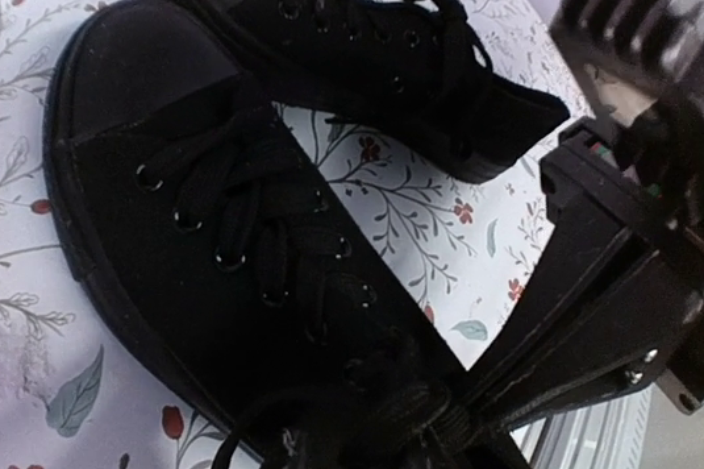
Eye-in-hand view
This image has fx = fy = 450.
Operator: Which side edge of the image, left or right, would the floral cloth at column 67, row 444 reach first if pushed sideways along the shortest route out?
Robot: left
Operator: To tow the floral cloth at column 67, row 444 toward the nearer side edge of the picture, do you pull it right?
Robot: no
